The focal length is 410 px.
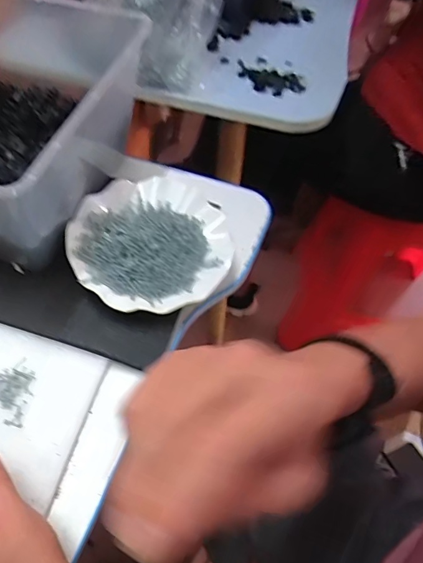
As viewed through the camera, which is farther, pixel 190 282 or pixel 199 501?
pixel 190 282

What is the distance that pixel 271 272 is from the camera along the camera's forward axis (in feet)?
4.377

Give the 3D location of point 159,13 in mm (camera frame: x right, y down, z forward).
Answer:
(-76, -308, 575)

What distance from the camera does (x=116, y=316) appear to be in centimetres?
43.8

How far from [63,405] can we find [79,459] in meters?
0.059

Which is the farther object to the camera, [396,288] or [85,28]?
[396,288]

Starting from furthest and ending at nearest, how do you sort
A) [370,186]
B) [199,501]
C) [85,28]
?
[370,186], [85,28], [199,501]

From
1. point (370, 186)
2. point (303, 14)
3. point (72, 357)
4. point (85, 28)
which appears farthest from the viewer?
point (370, 186)

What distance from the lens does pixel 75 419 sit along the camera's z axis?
380mm

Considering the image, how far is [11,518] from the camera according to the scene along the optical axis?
0.265m

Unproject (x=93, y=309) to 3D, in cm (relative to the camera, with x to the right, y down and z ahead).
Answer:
(-13.3, 3.4, 43.9)

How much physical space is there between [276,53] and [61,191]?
36.5 centimetres

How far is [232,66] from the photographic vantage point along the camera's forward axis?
653mm

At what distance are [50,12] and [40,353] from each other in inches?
17.23

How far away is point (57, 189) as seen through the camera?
47.2 cm

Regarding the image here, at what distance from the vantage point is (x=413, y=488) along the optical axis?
18.74 inches

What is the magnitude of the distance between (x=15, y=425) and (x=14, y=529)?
0.118 metres

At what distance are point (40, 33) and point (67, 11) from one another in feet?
0.224

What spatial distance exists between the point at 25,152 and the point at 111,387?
312 millimetres

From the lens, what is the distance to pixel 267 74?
63.8 centimetres

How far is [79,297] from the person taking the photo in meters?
0.443

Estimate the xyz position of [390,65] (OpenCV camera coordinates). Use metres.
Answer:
(0.247, -0.302, 0.779)
